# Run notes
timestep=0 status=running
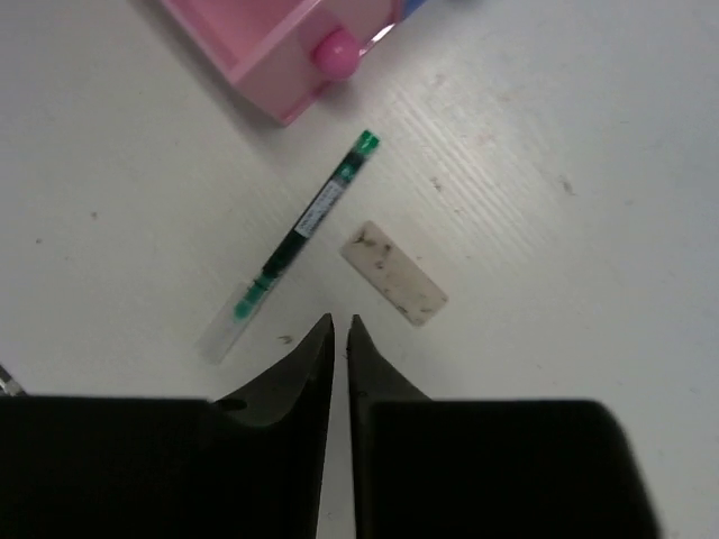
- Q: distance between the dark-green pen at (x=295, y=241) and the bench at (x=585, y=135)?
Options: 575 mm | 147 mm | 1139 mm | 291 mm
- 147 mm
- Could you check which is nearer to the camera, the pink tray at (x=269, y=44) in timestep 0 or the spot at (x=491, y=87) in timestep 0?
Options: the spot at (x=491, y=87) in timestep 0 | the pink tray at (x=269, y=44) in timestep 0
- the pink tray at (x=269, y=44) in timestep 0
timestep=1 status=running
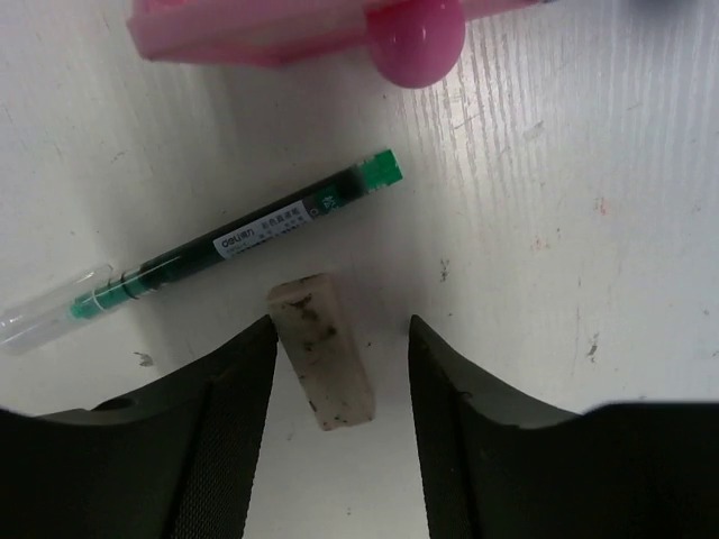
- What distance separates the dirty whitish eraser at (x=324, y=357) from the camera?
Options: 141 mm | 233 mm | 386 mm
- 141 mm
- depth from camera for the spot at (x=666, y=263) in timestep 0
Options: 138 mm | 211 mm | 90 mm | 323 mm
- 211 mm
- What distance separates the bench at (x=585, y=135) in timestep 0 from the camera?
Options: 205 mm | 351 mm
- 205 mm
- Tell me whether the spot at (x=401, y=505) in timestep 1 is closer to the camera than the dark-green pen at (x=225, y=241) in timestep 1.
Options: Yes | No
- No
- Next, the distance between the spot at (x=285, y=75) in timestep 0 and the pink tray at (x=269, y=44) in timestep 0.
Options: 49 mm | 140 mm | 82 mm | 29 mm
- 29 mm
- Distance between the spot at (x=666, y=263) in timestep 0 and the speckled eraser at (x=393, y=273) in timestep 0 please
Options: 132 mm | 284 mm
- 132 mm
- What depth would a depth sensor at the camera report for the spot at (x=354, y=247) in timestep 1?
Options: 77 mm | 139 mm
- 139 mm
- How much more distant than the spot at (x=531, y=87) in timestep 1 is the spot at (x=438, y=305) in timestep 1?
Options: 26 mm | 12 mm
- 26 mm
